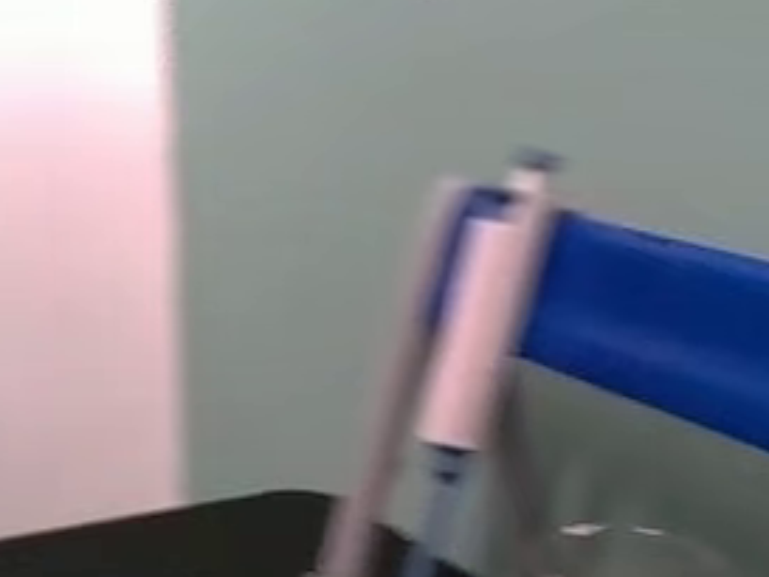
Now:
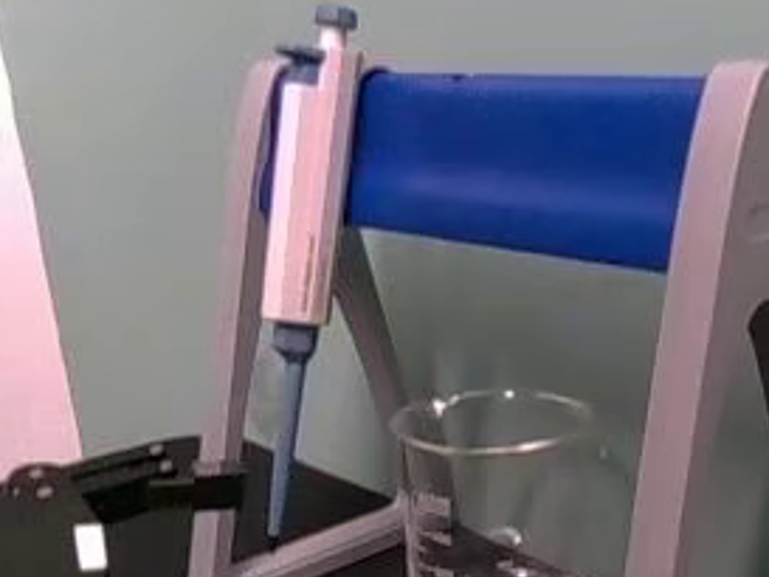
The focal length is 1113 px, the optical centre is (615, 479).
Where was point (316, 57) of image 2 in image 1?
[513, 198]
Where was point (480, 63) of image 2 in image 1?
[656, 204]
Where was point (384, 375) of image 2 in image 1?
[514, 484]
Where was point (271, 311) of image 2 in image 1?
[432, 431]
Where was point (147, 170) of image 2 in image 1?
[296, 233]
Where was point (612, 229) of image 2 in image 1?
out of view
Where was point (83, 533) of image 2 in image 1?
out of view
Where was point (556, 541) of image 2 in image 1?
out of view
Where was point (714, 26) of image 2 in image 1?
out of view
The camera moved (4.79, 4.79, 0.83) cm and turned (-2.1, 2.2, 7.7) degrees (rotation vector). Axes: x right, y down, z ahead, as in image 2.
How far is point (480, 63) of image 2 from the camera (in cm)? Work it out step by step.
In image 1: (656, 204)
Lens distortion: small
With the camera's turn undone = (656, 204) rotated by (2.1, -2.2, -7.7) degrees = (573, 160)
Parallax in y = 160 - 63 = 97 px
Pixels from centre = 160 - 479 = -319 px
Depth = (focal length * move down - pixels from centre * move ahead) / parallax = (1113 * 4.79 - (-319) * 0.83) / 97 = (5331.27 - (-264.77)) / 97 = 5596.04 / 97 = 57.7 cm
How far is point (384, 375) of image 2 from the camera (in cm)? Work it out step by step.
In image 1: (514, 484)
Lens distortion: small
With the camera's turn undone = (514, 484) rotated by (2.1, -2.2, -7.7) degrees = (470, 460)
Parallax in x = 470 - 384 = 86 px
Pixels from centre = 470 - 615 = -145 px
Depth = (focal length * move right - pixels from centre * move ahead) / parallax = (1113 * 4.79 - (-145) * 0.83) / 86 = (5331.27 - (-120.35)) / 86 = 5451.62 / 86 = 63.4 cm
